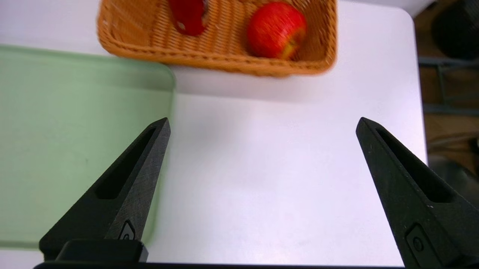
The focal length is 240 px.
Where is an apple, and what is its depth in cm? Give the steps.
Location: (277, 27)
Endpoints: (247, 27), (305, 33)
Span in pixels = √((305 - 247)² + (33 - 27)²) = 58 px
Real span ≈ 8.1 cm
Depth = focal length · real span / span in pixels = 240 · 8.1 / 58 = 33.5 cm
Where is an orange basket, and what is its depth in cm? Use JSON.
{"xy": [139, 34], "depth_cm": 35.6}
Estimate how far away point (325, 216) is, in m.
0.352
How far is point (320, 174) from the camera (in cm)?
36.5
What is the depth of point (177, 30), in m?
0.383
